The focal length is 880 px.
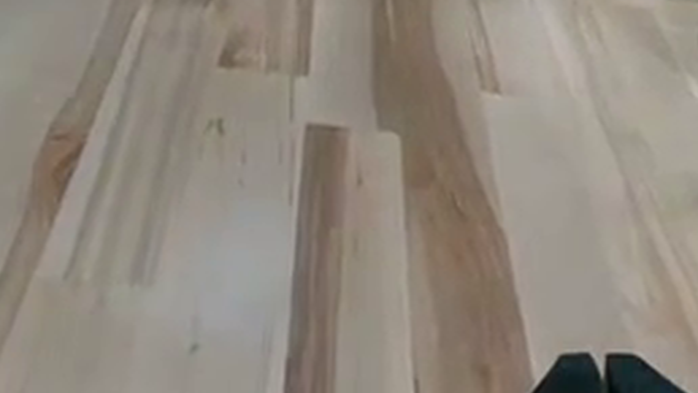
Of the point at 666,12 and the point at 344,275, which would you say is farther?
the point at 666,12

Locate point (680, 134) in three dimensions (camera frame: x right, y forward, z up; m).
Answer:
(0.179, 0.457, 0.034)

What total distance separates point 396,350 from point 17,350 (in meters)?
0.121

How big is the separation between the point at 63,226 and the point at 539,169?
0.206 meters

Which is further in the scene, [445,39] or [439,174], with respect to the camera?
[445,39]

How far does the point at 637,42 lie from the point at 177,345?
360 millimetres

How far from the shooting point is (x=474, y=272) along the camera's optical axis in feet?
1.165

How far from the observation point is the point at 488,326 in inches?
13.08

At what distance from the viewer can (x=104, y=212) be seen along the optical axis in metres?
0.361

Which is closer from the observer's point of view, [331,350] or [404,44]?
[331,350]

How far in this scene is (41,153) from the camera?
0.386m

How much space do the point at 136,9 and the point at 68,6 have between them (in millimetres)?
31

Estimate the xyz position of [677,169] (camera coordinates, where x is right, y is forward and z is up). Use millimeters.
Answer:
(167, 431, 14)

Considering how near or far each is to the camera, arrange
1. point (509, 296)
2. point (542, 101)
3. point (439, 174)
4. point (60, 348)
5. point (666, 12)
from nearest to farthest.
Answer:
point (60, 348), point (509, 296), point (439, 174), point (542, 101), point (666, 12)

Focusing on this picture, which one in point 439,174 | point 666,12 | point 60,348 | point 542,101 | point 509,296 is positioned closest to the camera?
point 60,348

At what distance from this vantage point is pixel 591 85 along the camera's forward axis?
48.7 cm

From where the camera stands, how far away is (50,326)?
31.3 centimetres

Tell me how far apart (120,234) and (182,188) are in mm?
35

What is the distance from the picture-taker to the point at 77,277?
332mm

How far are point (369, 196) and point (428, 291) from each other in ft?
0.197

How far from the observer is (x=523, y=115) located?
1.485ft

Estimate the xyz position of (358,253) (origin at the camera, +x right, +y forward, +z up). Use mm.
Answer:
(5, 357, -23)

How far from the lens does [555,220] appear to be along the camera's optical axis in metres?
0.387
